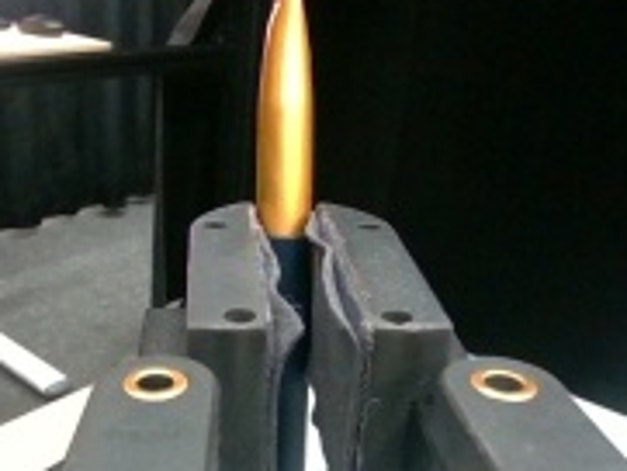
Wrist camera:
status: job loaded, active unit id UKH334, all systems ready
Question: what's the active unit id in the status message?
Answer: the active unit id is UKH334.

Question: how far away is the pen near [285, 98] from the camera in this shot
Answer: 10.7cm

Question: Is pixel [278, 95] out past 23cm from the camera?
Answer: no

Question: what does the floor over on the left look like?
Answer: it's a plain grey floor that looks like carpet.

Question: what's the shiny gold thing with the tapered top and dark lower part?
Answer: something slim that looks like a pen

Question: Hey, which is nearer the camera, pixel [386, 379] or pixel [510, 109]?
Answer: pixel [386, 379]

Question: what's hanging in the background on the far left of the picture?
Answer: it's a dark, pleated curtain.

